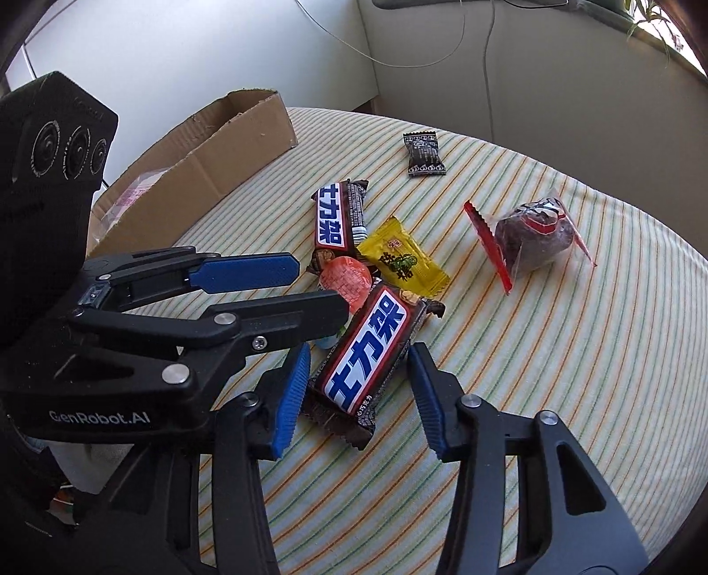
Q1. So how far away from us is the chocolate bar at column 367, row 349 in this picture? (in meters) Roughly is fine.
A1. ~0.11 meters

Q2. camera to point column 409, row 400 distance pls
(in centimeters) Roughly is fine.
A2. ~11 centimeters

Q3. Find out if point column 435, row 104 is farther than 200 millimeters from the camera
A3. yes

